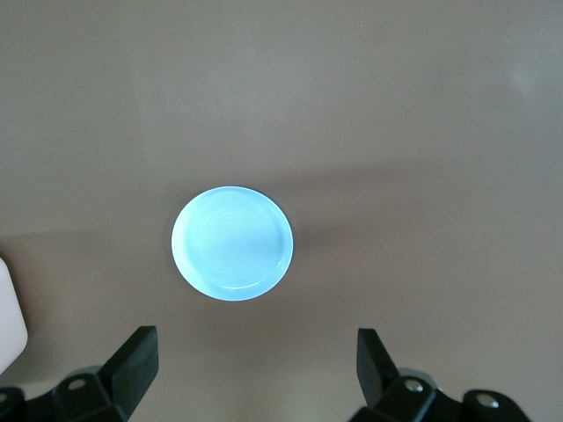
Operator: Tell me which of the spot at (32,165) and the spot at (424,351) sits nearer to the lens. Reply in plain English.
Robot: Looking at the spot at (32,165) and the spot at (424,351), what sits nearer the lens is the spot at (32,165).
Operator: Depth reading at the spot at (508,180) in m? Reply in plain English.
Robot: The z-distance from the camera to the spot at (508,180) is 0.534m.
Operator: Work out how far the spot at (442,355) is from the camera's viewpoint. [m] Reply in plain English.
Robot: The spot at (442,355) has a depth from the camera of 0.600m.
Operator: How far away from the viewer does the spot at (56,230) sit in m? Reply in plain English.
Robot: Measured from the camera, the spot at (56,230) is 0.522m away.
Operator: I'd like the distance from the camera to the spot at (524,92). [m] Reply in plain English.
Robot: The depth of the spot at (524,92) is 0.505m.
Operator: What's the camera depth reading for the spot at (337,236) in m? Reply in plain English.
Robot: The distance between the camera and the spot at (337,236) comes out to 0.543m.
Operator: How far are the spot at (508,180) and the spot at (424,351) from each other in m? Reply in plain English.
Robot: The actual distance between the spot at (508,180) and the spot at (424,351) is close to 0.321m.
